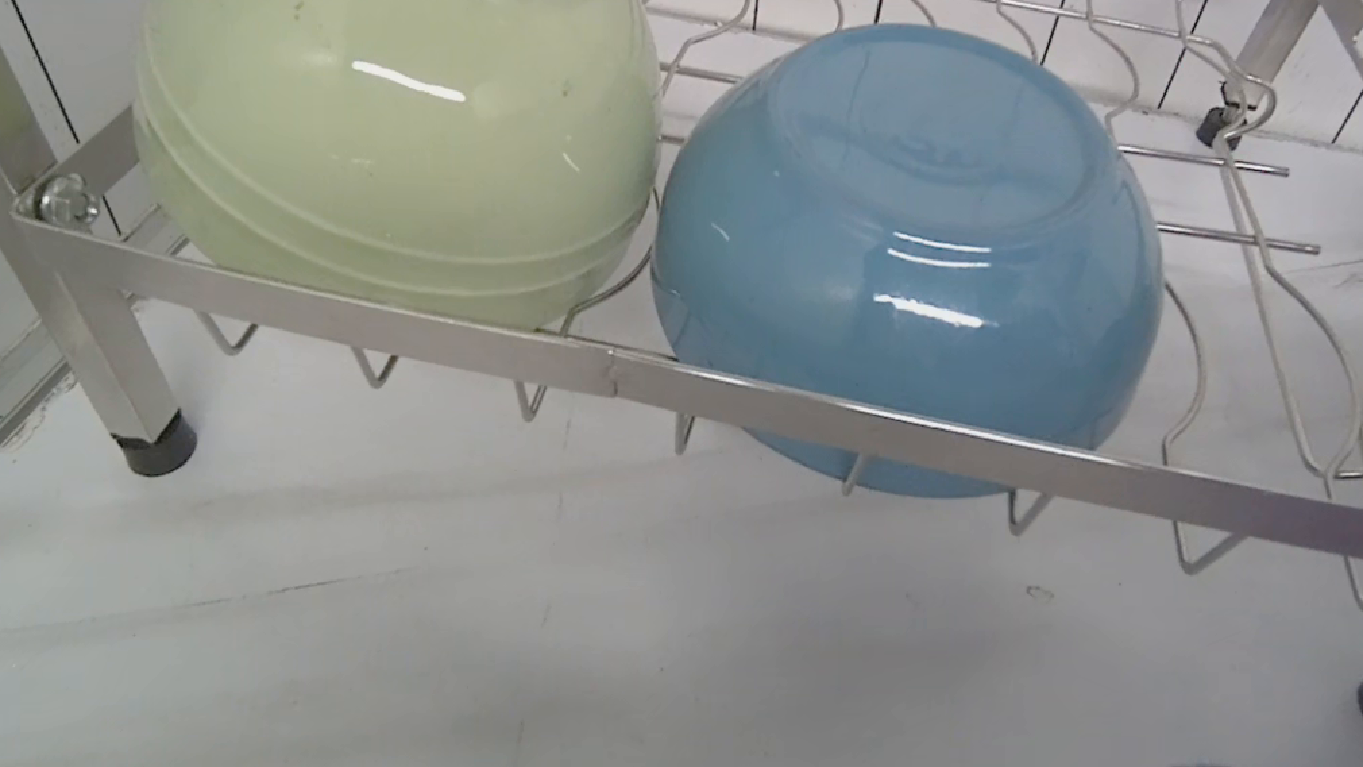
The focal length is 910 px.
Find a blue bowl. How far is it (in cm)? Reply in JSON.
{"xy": [903, 230], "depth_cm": 16.3}
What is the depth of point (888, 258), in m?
0.160
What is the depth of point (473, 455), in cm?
23.3
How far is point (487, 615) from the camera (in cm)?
20.6
